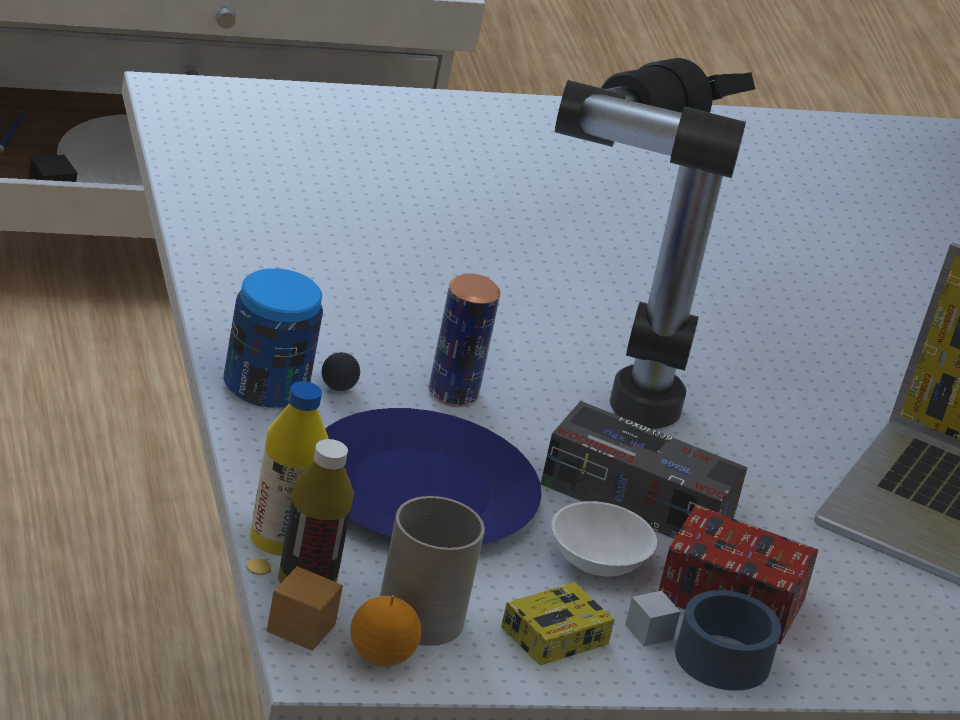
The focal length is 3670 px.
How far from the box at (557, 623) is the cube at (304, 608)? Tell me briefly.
Around 0.24 m.
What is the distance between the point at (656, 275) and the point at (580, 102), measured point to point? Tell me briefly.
Best guess: 0.24 m.
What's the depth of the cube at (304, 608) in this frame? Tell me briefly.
About 3.37 m.
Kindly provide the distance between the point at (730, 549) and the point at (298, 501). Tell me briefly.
About 0.43 m, straight-line.
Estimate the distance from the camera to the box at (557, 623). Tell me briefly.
Somewhere near 3.44 m.
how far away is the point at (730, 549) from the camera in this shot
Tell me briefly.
Looks like 3.54 m.
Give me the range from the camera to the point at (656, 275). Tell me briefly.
About 3.72 m.
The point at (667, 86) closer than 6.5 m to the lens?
yes
